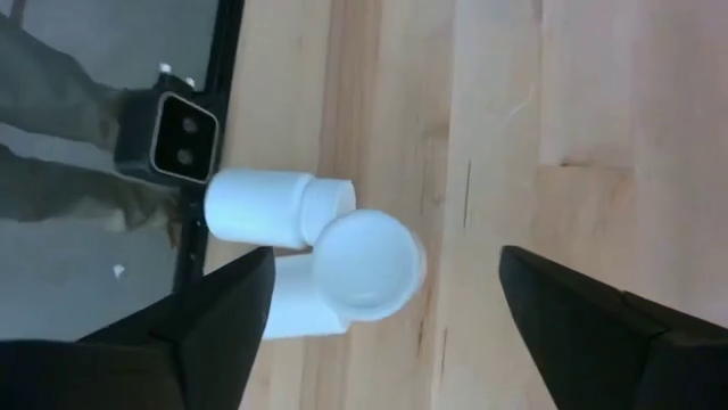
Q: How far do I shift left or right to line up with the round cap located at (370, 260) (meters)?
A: left by 0.008
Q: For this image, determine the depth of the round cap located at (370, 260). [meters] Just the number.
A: 0.132
